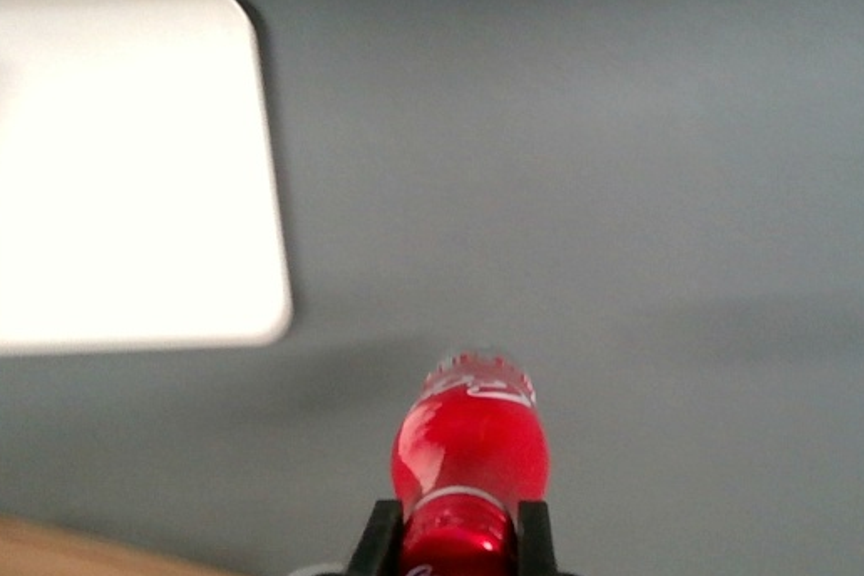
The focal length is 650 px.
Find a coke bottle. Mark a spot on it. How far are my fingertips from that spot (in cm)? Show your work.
Where the fingertips would meet: at (450, 537), depth ≈ 15.5 cm
Coke bottle: at (471, 444), depth ≈ 18.2 cm
Ahead = object depth − fingertip depth = 18.2 − 15.5 = 2.7 cm
Right of the fingertips ≈ 0.4 cm
Down from the fingertips ≈ -1.7 cm
Total distance = √(ahead² + right² + down²) = √(2.7² + 0.4² + (-1.7)²) = 3.2 cm
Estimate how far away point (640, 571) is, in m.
0.605
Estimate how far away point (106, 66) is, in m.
0.474
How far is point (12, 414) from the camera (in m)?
0.549
